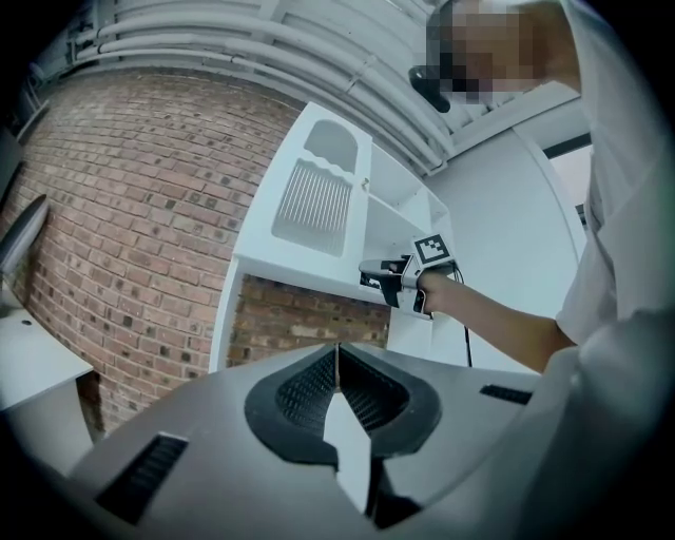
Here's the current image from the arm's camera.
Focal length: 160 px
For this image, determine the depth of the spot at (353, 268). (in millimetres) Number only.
400

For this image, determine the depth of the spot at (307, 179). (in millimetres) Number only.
385

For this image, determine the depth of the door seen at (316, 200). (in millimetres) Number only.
390

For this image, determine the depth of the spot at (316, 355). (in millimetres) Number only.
86

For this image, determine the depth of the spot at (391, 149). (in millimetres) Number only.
1229

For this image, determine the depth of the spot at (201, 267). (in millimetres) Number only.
474

